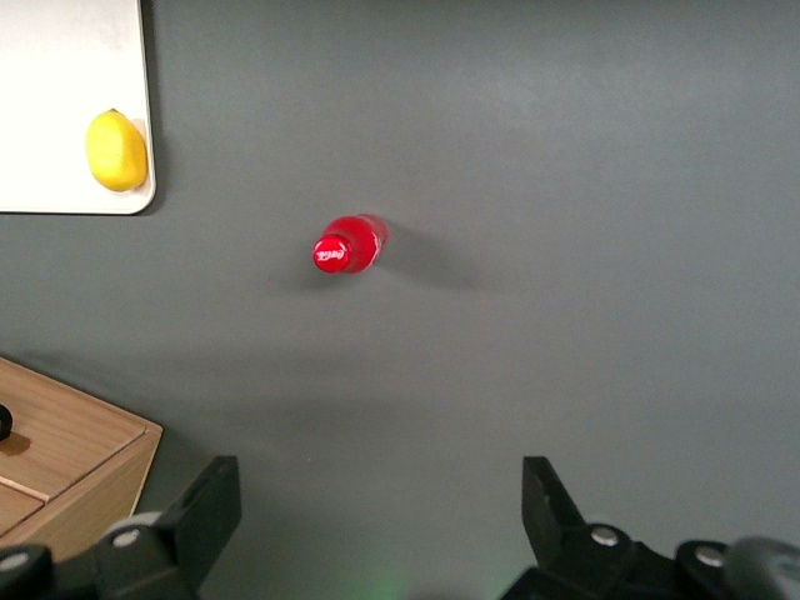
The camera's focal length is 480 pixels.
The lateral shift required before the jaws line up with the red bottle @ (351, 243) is 33 millimetres left.
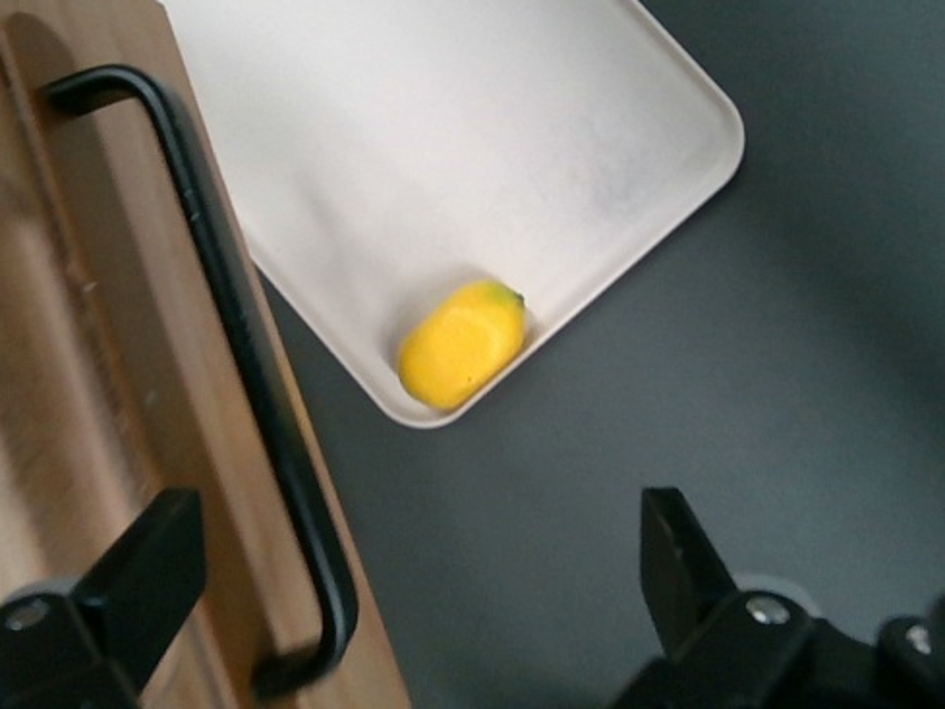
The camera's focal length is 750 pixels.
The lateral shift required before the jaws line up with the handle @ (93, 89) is 84 millimetres left.
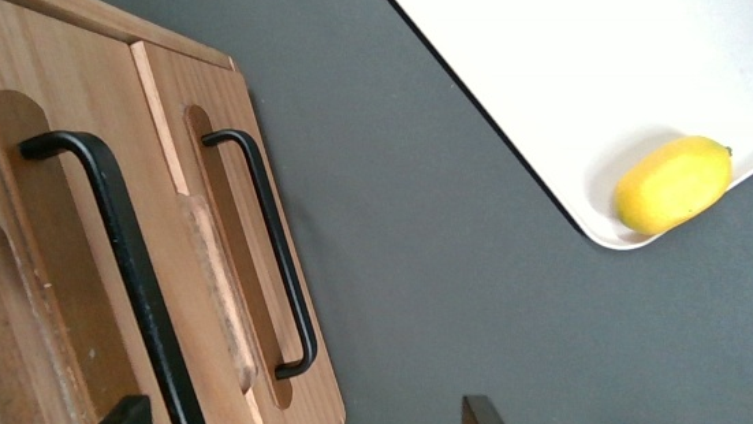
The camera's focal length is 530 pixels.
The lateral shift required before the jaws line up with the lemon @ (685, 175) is 248 millimetres right.
